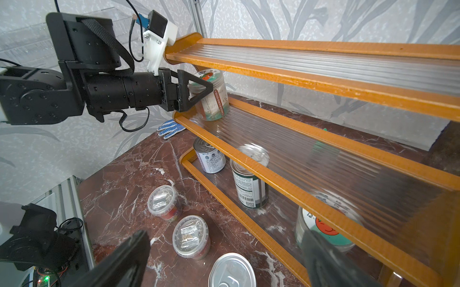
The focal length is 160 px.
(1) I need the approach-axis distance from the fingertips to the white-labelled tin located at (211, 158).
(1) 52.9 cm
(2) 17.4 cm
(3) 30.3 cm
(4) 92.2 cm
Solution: 3
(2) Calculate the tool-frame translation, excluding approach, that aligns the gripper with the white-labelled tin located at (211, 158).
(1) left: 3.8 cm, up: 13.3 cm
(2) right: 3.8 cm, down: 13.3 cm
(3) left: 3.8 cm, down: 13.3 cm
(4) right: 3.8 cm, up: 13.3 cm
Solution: 3
